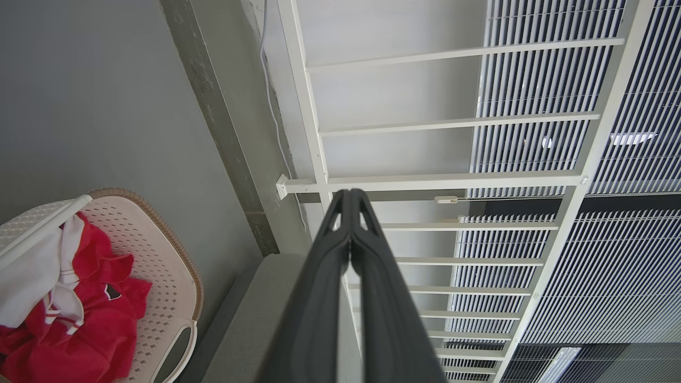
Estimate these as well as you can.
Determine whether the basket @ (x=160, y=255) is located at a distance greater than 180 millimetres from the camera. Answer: Yep
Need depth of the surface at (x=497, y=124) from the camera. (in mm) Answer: Estimated at 721 millimetres.
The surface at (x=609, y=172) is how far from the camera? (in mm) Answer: About 828 millimetres.
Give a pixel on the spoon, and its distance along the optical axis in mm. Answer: I don't see the spoon anywhere in the frame.
